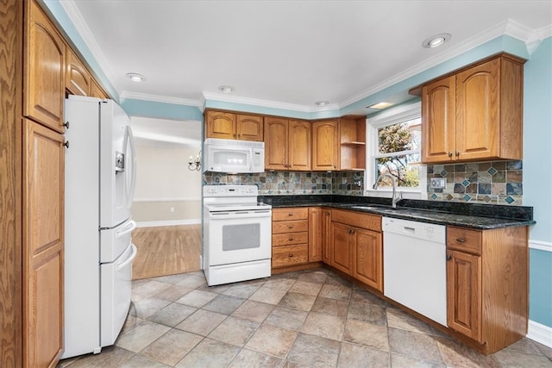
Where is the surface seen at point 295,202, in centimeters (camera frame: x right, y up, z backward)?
(29, -29, -388)

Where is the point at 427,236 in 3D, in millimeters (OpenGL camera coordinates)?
(1232, -428, -2098)

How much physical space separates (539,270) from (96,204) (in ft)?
10.6

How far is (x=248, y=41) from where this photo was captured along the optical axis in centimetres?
206

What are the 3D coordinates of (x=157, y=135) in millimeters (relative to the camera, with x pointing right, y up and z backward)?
(-2728, 1111, -5930)

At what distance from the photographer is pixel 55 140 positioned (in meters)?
1.53

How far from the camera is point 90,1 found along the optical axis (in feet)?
5.29

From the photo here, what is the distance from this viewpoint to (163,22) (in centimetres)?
183

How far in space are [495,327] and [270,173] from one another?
9.47 ft

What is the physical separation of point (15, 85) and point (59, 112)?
36 centimetres

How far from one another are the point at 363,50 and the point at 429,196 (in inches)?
64.3

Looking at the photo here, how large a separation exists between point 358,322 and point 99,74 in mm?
3184

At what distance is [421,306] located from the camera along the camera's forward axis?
216 cm

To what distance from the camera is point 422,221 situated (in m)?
2.14

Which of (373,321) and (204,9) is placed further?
(373,321)

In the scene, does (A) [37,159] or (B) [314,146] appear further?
(B) [314,146]

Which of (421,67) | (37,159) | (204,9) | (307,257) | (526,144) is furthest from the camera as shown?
(307,257)

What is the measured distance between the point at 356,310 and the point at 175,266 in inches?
98.7

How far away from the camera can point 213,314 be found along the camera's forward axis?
2.31 metres

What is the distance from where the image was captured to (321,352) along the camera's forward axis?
180 cm

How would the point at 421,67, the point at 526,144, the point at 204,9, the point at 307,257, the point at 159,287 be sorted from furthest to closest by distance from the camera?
the point at 307,257, the point at 159,287, the point at 421,67, the point at 526,144, the point at 204,9

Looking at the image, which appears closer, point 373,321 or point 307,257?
point 373,321

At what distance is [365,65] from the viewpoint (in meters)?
2.46
